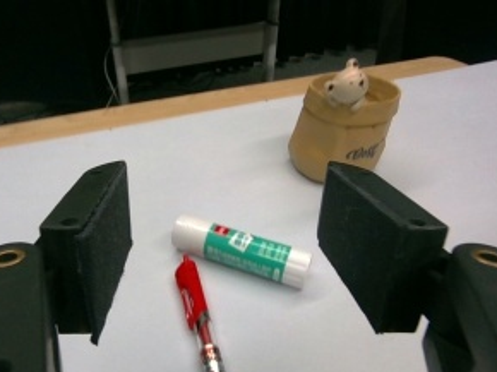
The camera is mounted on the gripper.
<question>gripper aperture needed for the white-capped cylinder?</question>
<answer>23mm</answer>
<question>How big is the white-capped cylinder along its longest side?</question>
<answer>96mm</answer>
<question>How much distance separates the camera from the white-capped cylinder?</question>
<answer>258mm</answer>
<question>I'd like the distance from the camera to the pen.</question>
<answer>248mm</answer>
